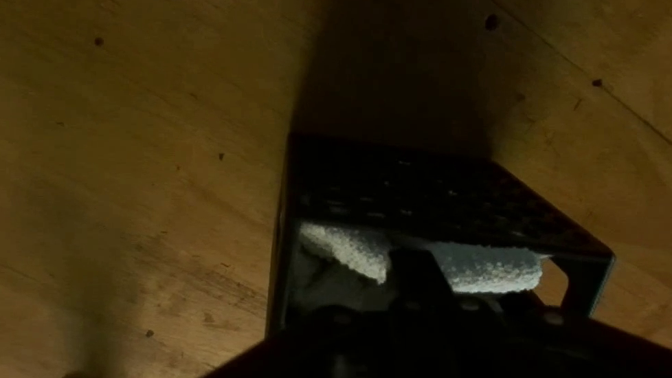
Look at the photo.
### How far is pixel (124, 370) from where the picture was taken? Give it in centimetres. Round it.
Roughly 36 centimetres.

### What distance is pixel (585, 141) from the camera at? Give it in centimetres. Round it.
The depth is 33 centimetres.

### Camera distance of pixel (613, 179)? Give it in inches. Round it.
14 inches from the camera.

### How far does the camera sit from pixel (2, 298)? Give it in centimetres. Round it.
Looks like 34 centimetres.

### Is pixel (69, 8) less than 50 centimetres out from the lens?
Yes.

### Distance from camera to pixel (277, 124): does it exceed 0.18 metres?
Yes.

